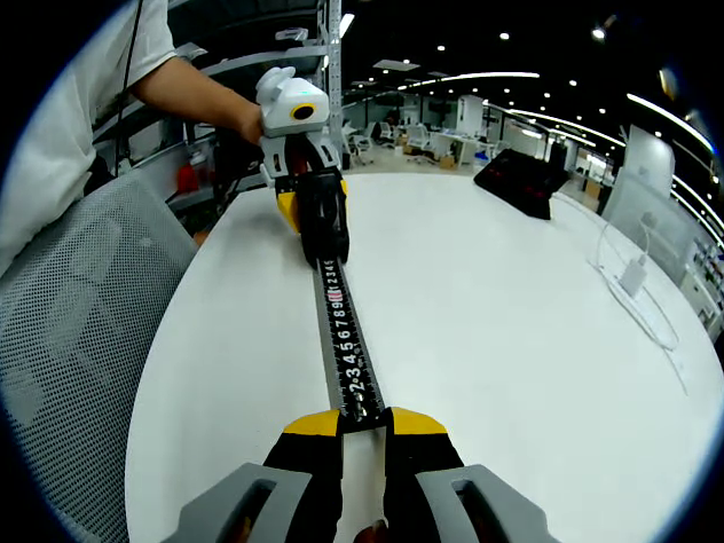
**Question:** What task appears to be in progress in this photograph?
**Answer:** Extending a tape measure

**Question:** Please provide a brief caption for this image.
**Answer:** Two grippers and a tape measure on a white table

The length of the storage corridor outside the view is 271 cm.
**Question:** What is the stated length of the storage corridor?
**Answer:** The stated length of the storage corridor is 271 cm.

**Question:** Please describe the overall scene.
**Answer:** A gripper in the foreground holds the end of a black measuring tape that stretches across a white table. A person in a white top operates a second gripper at the other end of the tape. An office area with chairs and ceiling lights is visible in the background.

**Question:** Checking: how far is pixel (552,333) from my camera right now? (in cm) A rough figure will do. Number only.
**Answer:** 16

